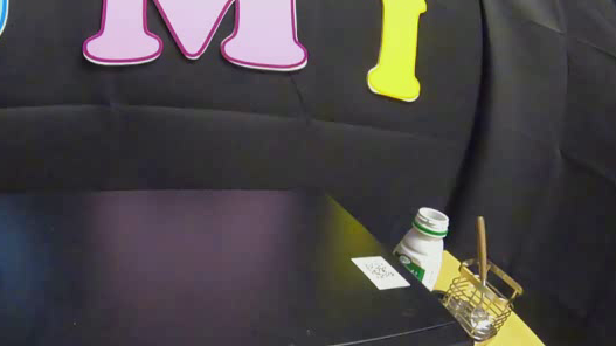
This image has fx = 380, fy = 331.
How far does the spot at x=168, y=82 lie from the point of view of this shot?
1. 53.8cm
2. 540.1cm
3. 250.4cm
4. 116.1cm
1
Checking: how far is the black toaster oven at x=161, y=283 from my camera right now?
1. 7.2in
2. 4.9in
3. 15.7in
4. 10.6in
1
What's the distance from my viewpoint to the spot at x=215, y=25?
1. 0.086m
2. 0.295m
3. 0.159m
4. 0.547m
4
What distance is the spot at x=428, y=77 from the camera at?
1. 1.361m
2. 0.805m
2
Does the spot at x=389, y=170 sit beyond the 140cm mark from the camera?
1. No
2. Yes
1
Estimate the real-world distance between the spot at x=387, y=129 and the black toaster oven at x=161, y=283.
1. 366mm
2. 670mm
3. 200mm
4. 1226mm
2
